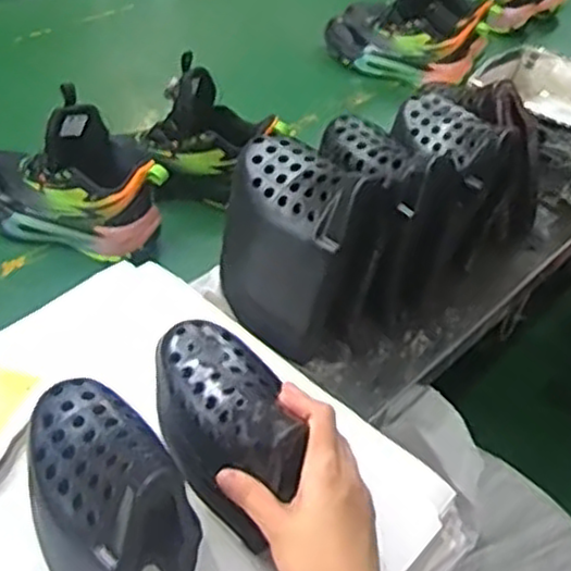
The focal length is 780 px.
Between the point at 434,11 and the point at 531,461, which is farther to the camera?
the point at 531,461

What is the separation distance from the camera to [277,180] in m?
0.682

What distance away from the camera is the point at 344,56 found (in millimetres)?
1225

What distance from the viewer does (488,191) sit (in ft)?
2.466

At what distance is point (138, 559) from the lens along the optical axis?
1.577ft

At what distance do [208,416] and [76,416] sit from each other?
0.291 ft

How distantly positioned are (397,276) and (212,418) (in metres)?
0.284

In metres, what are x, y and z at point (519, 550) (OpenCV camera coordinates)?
(0.280, 0.318, 0.970)

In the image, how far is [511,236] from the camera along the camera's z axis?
906 millimetres

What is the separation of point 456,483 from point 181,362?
0.402 m

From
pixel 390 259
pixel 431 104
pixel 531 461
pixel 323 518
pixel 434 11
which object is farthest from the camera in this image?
pixel 531 461

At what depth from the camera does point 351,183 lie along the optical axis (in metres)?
0.638

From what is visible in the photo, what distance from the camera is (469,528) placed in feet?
2.903

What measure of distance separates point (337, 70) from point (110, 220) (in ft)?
2.016

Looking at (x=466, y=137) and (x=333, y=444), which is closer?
(x=333, y=444)

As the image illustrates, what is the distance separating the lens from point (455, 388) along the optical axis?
168.8 centimetres

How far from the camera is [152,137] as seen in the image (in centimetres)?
89.5

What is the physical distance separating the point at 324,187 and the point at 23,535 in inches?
13.89

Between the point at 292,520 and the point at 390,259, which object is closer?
the point at 292,520

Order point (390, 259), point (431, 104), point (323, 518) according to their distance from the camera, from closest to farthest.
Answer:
point (323, 518), point (390, 259), point (431, 104)

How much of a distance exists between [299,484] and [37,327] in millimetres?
301

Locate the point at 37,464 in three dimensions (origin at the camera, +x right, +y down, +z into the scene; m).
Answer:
(-0.163, 0.117, 0.512)

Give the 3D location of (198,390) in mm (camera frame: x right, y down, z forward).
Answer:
(-59, 72, 533)
